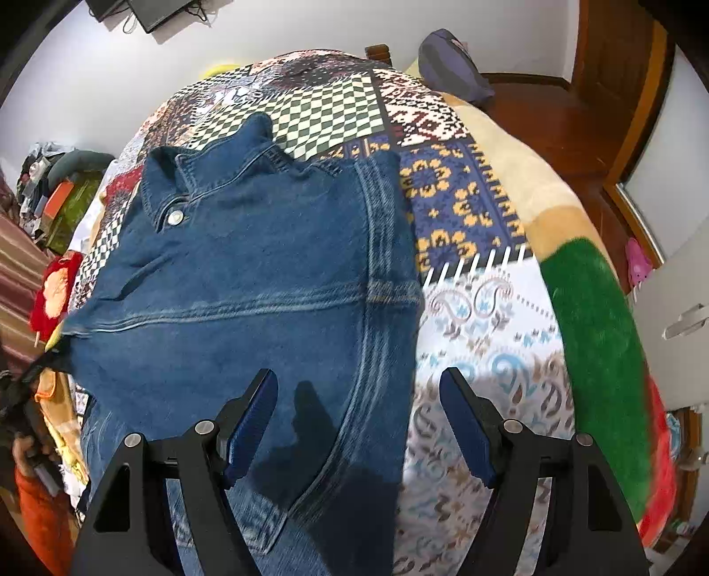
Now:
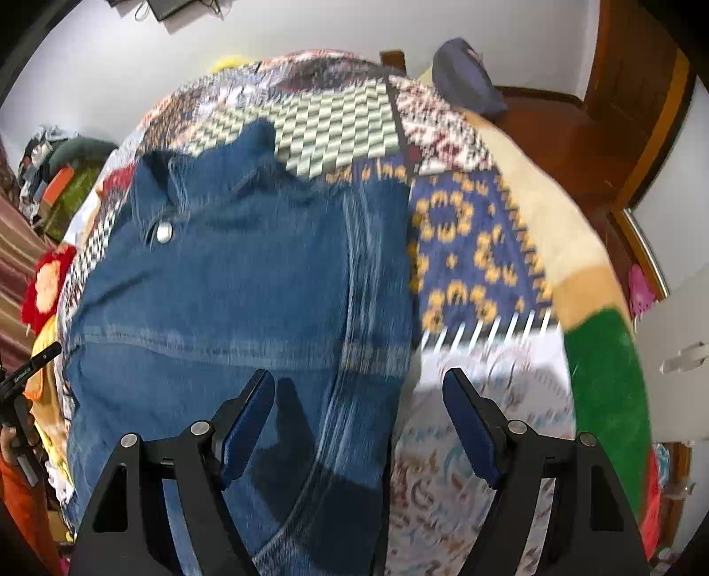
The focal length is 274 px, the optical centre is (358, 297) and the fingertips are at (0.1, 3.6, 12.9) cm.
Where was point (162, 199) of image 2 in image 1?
[172, 189]
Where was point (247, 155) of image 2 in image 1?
[248, 144]
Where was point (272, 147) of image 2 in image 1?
[270, 136]
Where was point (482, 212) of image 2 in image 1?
[459, 172]
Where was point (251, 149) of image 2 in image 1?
[252, 138]
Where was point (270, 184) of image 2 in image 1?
[271, 166]
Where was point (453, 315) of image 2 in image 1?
[438, 256]
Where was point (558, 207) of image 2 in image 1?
[528, 163]
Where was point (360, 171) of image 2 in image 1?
[350, 149]
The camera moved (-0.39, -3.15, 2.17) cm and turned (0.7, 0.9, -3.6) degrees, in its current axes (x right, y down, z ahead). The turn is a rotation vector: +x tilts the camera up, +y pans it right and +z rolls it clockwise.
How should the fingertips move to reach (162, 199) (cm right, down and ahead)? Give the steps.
Same point in image 1: (172, 189)
Lens distortion: too large to triangulate
Estimated depth ≈ 21.7 cm
Right of the camera ≈ -20.5 cm
Down from the camera ≈ -10.3 cm
From the fingertips = (right, down, depth) - fingertips = (-20.5, -10.3, 21.7) - (0.1, 3.6, 12.9) = (-20.6, -13.9, 8.8) cm
Between the fingers? no
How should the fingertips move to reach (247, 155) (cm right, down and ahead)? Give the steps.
Same point in image 1: (248, 144)
Lens distortion: too large to triangulate
Estimated depth ≈ 21.1 cm
Right of the camera ≈ -10.3 cm
Down from the camera ≈ -13.0 cm
From the fingertips = (right, down, depth) - fingertips = (-10.3, -13.0, 21.1) - (0.1, 3.6, 12.9) = (-10.4, -16.6, 8.2) cm
Between the fingers? no
